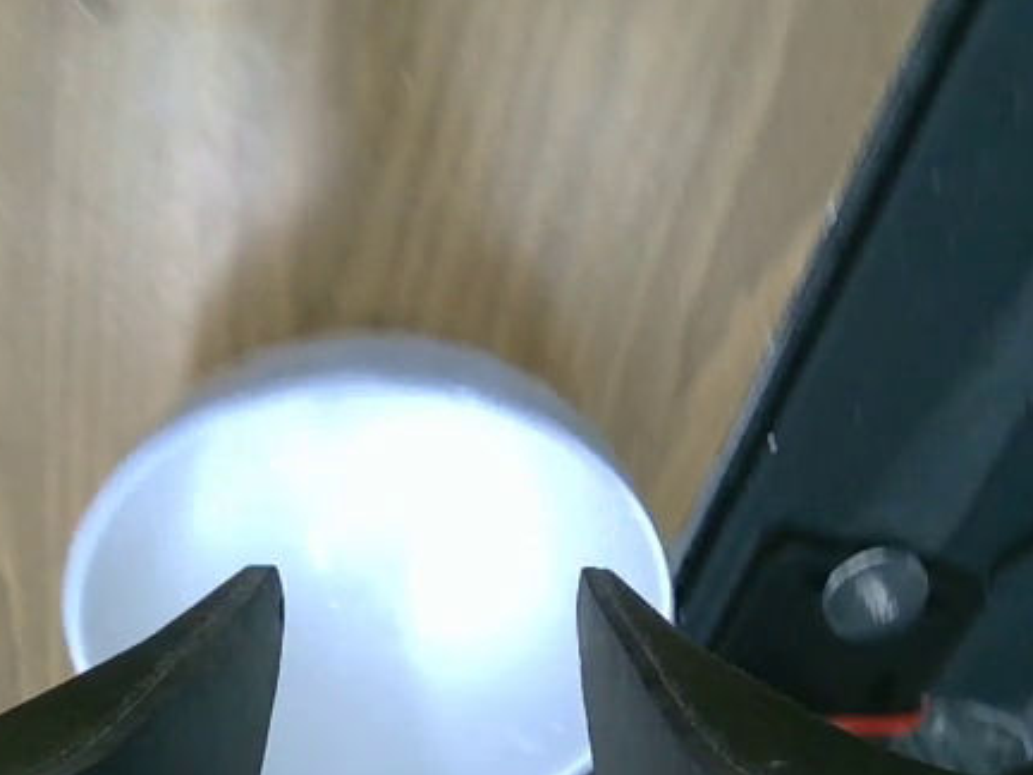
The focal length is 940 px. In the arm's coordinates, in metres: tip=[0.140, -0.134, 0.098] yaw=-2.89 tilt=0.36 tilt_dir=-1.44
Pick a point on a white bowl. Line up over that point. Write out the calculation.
White bowl: pixel (426, 496)
Going straight down, the gripper lands at: (424, 364)
Offset right in the picture ≈ 0.000 m
Offset up in the picture ≈ -0.028 m
Picture right, in the arm's axes = (cos(yaw), sin(yaw)) = (cos(-2.89), sin(-2.89)) = (-0.969, -0.249)
Picture up, in the arm's axes = (-sin(yaw), cos(yaw)) = (0.249, -0.969)
Move = offset right · picture right + offset up · picture up = 0.000 · (-0.969, -0.249) + (-0.028) · (0.249, -0.969) = (-0.007, 0.027) m
Goal = tip + move = (0.140, -0.134) + (-0.007, 0.027) = (0.133, -0.107) m
Length of the move = √((-0.007)² + 0.027²) = 0.028 m
Already lined up (within 0.02 m)? 0.028 ≥ 0.02, so no
